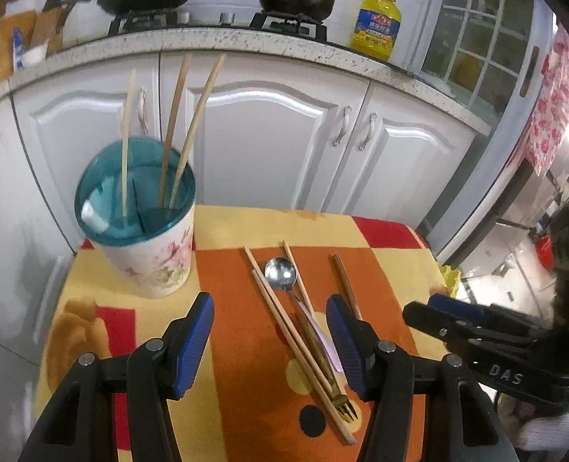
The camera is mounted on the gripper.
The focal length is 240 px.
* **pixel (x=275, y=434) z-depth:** 17.5 centimeters
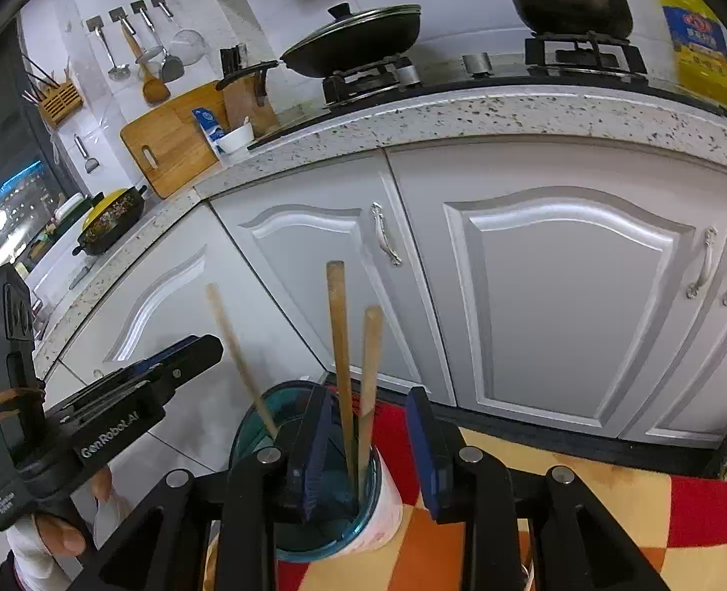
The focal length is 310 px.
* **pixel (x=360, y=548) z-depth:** 16.1 centimeters
